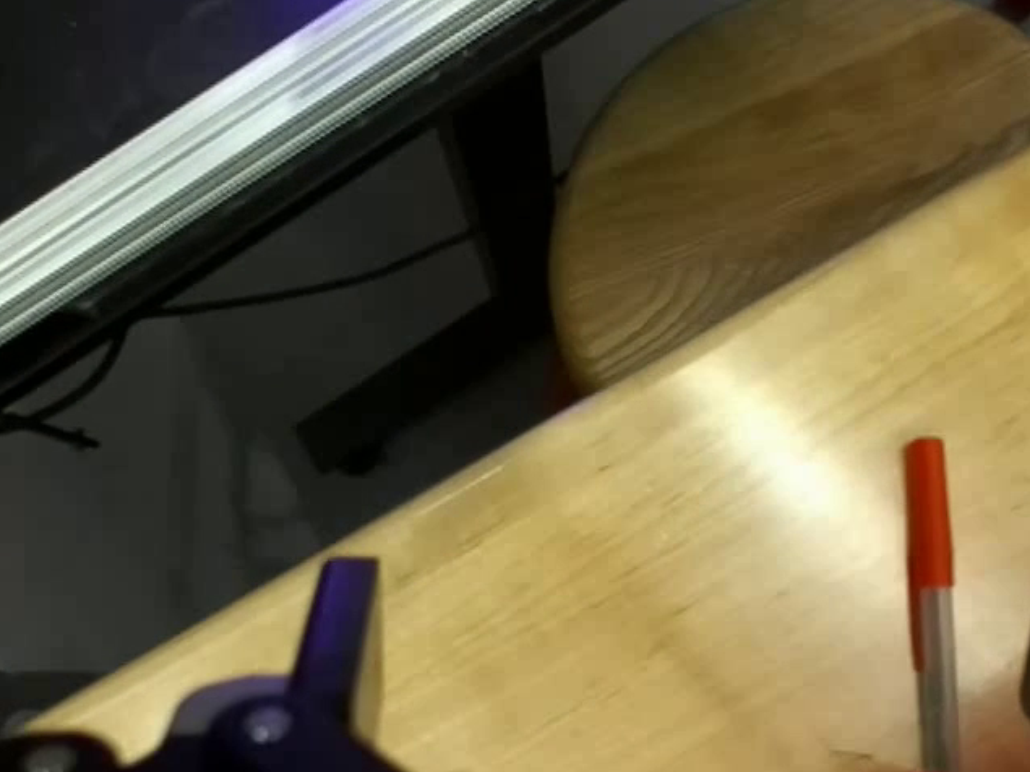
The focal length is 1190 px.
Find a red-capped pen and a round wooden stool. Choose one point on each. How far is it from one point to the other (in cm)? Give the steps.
Red-capped pen: pixel (935, 667), depth ≈ 33.2 cm
Round wooden stool: pixel (849, 94), depth ≈ 68.3 cm
Gap in the image plane ≈ 28.5 cm
Depth gap = 68.3 − 33.2 = 35.1 cm
Total distance = √(gap in the image plane² + depth gap²) = √(28.5² + 35.1²) = 45.2 cm
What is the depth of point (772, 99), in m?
0.687
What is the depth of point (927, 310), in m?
0.350
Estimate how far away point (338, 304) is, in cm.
137.8
